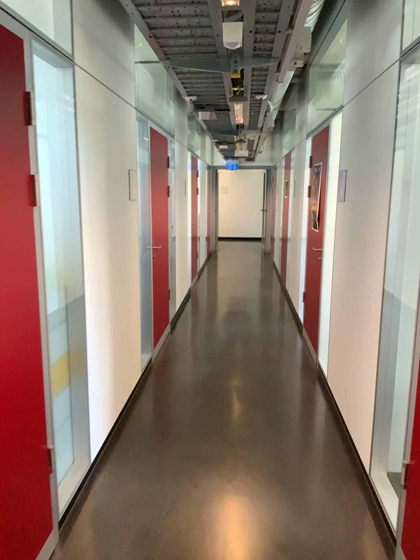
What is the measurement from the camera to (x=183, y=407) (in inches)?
134

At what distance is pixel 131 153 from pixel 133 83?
1.71ft

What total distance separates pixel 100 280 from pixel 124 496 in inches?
46.6

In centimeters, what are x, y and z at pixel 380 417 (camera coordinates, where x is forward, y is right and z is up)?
(246, 90, -76)

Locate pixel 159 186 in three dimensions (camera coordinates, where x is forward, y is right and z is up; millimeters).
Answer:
(4219, -446, 793)

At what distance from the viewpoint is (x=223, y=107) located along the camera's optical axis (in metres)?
4.43

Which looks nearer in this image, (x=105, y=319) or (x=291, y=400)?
(x=105, y=319)

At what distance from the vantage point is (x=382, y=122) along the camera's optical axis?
226cm

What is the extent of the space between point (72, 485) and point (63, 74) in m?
2.02

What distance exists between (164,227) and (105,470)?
2.36m

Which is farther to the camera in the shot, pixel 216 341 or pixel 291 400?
pixel 216 341

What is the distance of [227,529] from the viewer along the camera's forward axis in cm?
218

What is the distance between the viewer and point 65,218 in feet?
7.08

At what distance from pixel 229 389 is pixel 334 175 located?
5.92 ft

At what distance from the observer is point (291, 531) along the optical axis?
217cm

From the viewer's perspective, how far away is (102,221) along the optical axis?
2762mm

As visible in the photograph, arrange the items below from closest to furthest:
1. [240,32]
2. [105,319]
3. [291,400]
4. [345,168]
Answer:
[240,32]
[105,319]
[345,168]
[291,400]

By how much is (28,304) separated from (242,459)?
5.39 ft

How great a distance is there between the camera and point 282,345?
4.69m

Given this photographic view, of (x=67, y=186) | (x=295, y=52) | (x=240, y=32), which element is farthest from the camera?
(x=295, y=52)

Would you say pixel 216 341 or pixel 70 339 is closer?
pixel 70 339

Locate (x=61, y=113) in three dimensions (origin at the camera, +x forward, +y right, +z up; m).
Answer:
(2.08, -0.66, 0.71)

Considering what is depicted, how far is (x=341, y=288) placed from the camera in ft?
10.6
